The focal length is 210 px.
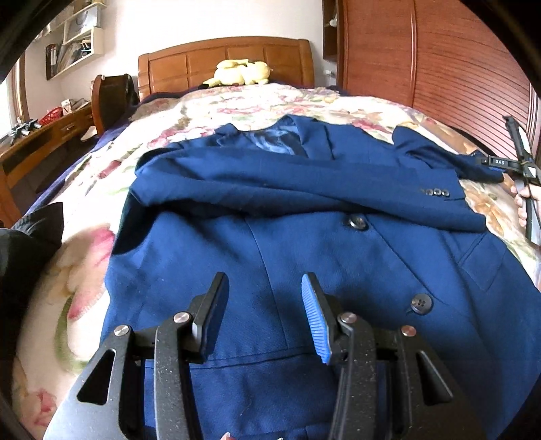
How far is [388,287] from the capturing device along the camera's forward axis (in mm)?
130

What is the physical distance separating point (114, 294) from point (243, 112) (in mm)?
710

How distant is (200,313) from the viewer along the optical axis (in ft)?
0.260

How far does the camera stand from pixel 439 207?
0.555 ft

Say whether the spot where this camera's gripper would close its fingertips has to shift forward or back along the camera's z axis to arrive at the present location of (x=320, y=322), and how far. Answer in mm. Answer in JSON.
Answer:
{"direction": "back", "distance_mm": 54}

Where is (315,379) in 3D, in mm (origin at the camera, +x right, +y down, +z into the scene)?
(26, 81, 87)

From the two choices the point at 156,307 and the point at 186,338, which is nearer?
the point at 186,338

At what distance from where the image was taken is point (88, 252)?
175mm

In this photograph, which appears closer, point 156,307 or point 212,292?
point 212,292

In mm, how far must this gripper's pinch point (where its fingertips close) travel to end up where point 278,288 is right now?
12

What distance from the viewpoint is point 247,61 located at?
109.8 centimetres

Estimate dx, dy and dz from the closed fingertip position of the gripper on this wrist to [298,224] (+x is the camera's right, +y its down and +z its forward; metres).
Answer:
(0.030, -0.037, 0.054)

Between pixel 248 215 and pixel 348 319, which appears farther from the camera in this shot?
pixel 248 215

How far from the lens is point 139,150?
0.418 metres

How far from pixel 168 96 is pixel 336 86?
3.935 feet

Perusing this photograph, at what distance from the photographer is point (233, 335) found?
110mm

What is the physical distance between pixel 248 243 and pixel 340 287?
3.26 inches

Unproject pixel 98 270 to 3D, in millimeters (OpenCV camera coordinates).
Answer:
(-169, 44, 157)

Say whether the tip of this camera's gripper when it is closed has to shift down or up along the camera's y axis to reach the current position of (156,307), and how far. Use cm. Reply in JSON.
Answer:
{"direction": "down", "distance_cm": 2.0}

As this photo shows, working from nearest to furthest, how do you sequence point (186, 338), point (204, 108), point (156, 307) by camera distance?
1. point (186, 338)
2. point (156, 307)
3. point (204, 108)

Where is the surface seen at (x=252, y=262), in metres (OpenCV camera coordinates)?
(-0.010, 0.026, 0.155)

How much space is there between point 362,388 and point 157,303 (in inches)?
5.19

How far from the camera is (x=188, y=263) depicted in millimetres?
150

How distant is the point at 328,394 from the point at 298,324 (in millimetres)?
48

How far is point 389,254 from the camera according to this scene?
0.156 metres

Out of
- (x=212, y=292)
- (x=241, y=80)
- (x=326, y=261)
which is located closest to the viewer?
(x=212, y=292)

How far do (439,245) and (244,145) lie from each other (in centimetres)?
32.4
